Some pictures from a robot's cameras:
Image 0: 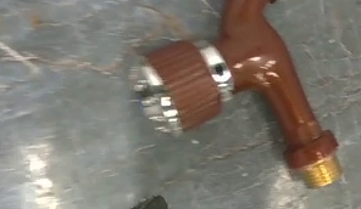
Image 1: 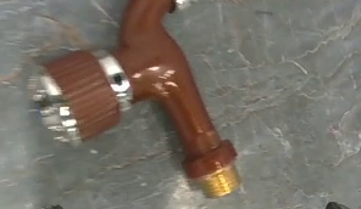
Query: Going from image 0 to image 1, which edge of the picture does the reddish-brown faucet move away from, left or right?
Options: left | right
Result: right
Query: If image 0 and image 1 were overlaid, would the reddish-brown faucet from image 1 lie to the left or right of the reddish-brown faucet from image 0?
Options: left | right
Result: left
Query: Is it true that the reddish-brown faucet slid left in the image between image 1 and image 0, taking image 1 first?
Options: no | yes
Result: no
